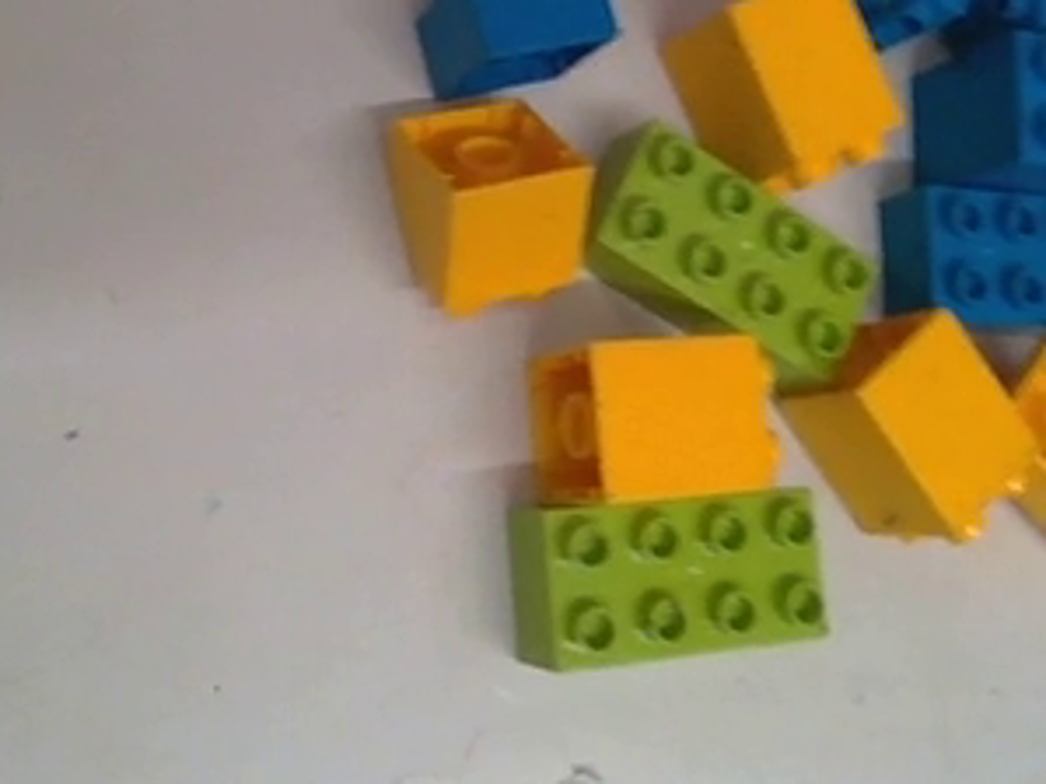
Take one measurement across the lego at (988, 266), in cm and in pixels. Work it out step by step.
Actual span ≈ 3.2 cm
Edges: (988, 190), (988, 327)
Apparent span = 327 - 190 = 137 px
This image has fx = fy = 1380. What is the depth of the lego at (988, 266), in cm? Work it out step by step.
Distance = focal length × actual span / apparent span = 1380 × 3.2 / 137 = 32.2 cm
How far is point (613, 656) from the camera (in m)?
0.270
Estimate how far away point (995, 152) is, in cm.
31.6
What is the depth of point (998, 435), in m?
0.296
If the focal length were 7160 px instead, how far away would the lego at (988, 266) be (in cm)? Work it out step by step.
Distance = focal length × actual span / apparent span = 7160 × 3.2 / 137 = 167.2 cm
